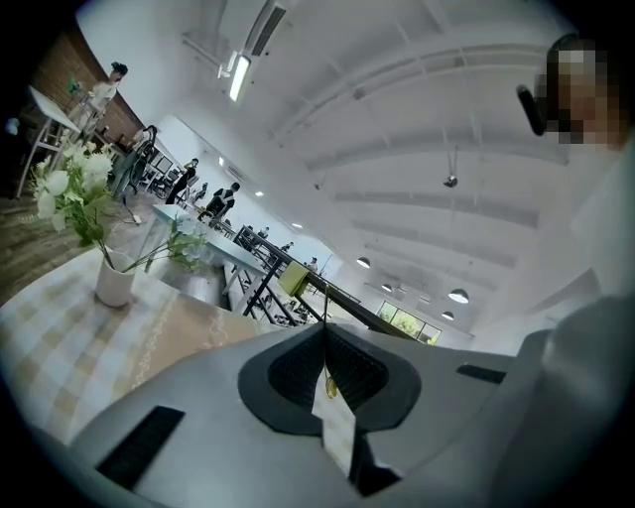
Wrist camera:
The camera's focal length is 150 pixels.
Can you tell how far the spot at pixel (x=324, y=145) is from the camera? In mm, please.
2680 mm
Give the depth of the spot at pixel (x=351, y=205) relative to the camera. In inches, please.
163.5 in
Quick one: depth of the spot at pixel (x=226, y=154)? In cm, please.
265.6 cm
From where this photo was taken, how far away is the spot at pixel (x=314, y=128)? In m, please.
2.343 m
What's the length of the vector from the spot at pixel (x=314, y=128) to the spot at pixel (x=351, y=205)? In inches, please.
90.8 in
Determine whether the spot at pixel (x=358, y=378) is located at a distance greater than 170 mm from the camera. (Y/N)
N
